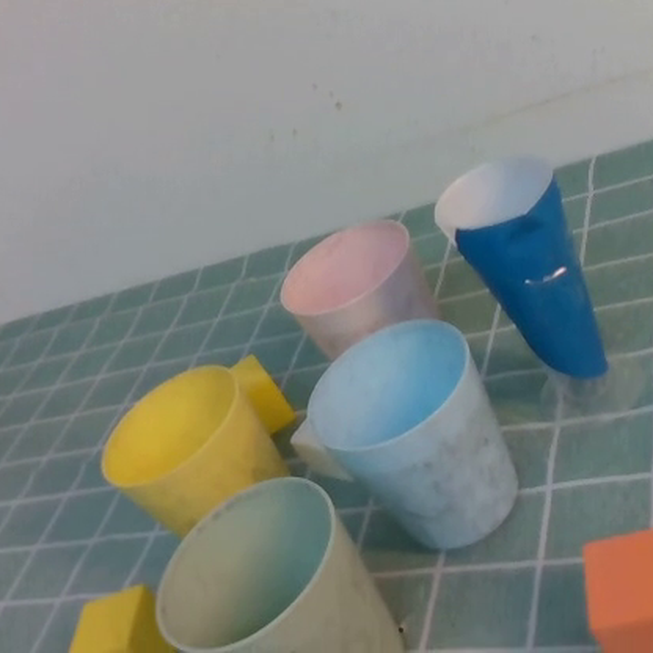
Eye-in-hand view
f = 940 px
Suppose the image is cut down the middle and the two halves trade places. Would the yellow cube at (118, 622) then sit in the right-hand half?

Yes

If the image were rotated 90 degrees clockwise, would the yellow cup at (190, 434) be above or below the light blue cup at (401, 413)?

Above

Explaining to a person looking back at the camera: is the yellow cube at (118, 622) on their right or left relative to the light blue cup at (401, 413)?

Right

